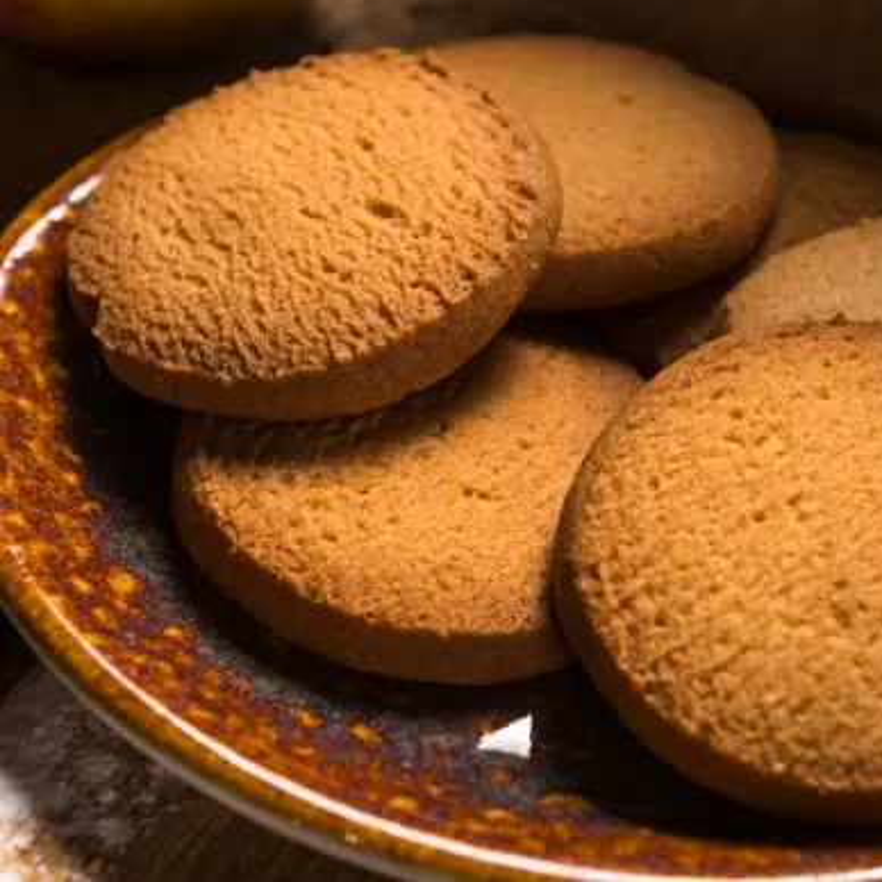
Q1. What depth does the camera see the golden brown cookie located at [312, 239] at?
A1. The camera is 0.289 metres from the golden brown cookie located at [312, 239].

